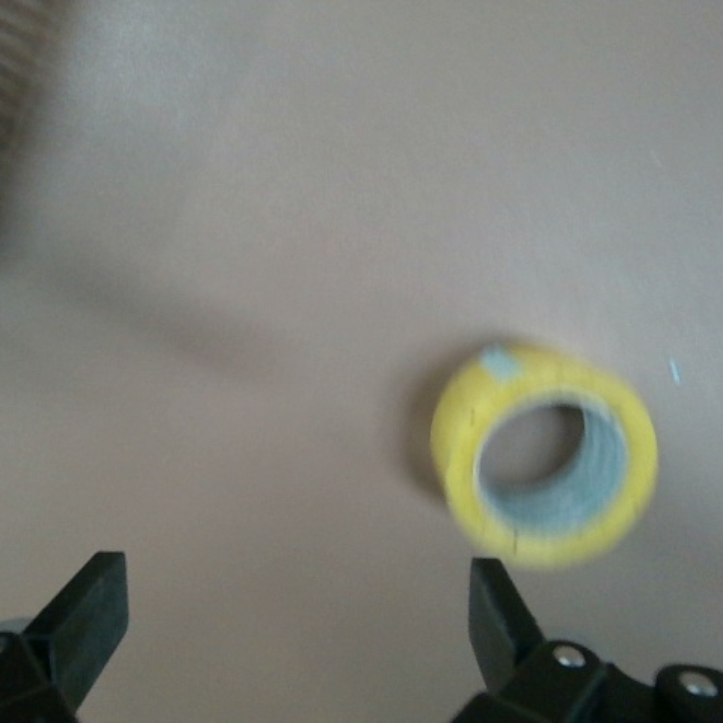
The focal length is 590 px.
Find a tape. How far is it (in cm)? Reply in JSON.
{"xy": [558, 523], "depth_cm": 30.3}
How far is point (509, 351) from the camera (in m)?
0.32
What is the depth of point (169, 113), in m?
0.30
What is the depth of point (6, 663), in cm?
10.2
